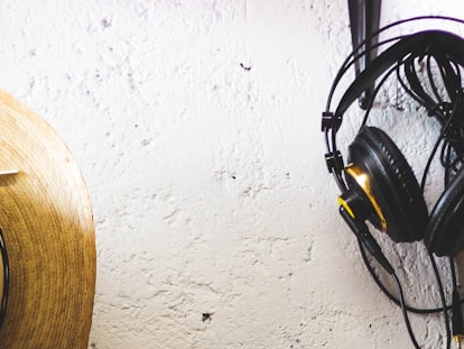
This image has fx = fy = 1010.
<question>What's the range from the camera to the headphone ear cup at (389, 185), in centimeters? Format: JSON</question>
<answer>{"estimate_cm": 91.6}</answer>
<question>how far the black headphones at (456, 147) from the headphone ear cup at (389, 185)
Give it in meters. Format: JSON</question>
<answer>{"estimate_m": 0.143}</answer>
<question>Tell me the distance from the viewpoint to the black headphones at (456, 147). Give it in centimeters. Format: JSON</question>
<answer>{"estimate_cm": 101.6}</answer>
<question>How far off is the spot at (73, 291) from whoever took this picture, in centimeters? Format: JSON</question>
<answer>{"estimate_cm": 88.7}</answer>
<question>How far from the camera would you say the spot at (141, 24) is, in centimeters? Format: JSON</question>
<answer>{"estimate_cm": 107.2}</answer>
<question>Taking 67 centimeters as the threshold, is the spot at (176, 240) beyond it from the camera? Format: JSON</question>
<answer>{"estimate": true}</answer>
